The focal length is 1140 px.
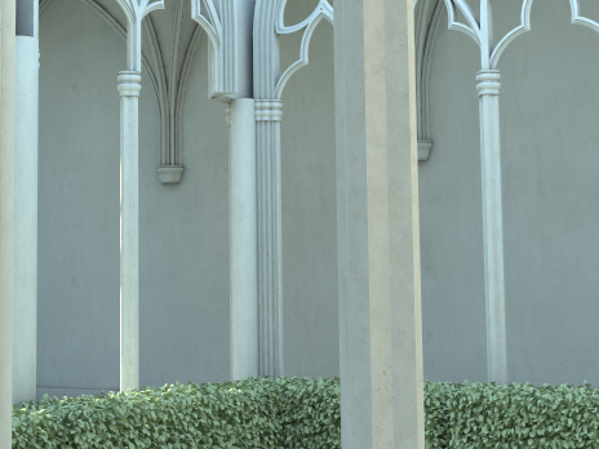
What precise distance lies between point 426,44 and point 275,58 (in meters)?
4.18

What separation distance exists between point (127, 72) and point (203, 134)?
298 inches

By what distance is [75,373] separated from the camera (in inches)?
797

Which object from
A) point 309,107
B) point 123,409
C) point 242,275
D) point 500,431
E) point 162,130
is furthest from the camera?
point 162,130

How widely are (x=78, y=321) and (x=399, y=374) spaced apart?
1820 cm

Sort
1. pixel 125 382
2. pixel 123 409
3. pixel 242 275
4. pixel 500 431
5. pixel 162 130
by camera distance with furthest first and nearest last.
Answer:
pixel 162 130 > pixel 242 275 > pixel 125 382 > pixel 500 431 > pixel 123 409

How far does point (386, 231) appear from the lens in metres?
2.64

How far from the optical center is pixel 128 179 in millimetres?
11372

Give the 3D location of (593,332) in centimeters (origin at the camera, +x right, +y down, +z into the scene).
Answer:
(388, 142, 1526)

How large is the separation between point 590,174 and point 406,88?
13230 mm

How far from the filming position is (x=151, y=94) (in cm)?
1965

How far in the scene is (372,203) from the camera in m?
2.63

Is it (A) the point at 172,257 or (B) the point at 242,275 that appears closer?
(B) the point at 242,275

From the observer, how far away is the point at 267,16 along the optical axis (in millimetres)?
13198

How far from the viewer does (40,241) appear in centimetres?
2090

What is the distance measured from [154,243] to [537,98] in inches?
279

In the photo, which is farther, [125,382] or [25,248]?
[125,382]

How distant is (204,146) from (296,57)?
2224 mm

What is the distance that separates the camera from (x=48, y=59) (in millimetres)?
21044

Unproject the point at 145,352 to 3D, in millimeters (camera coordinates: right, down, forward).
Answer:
(-2615, 2171, 19408)

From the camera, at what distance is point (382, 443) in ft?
8.53

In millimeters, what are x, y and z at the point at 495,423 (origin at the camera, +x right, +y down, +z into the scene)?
(1748, 1782, 10328)

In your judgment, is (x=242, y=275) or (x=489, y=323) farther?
(x=242, y=275)
